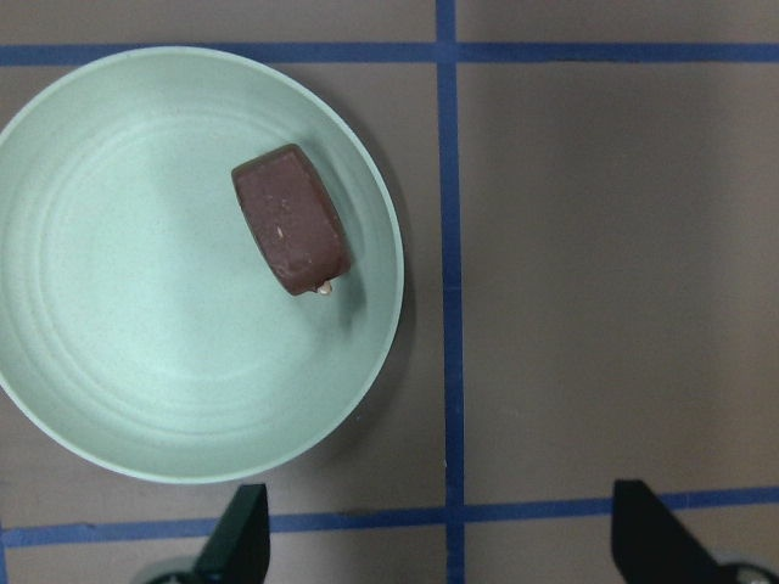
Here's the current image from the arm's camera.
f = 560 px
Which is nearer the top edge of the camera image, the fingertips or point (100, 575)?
the fingertips
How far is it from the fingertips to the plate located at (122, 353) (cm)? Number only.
19.2
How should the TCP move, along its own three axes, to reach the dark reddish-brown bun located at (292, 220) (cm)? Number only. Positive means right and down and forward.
(-5.5, -8.0, 8.7)
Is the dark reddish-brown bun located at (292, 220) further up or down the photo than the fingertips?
up
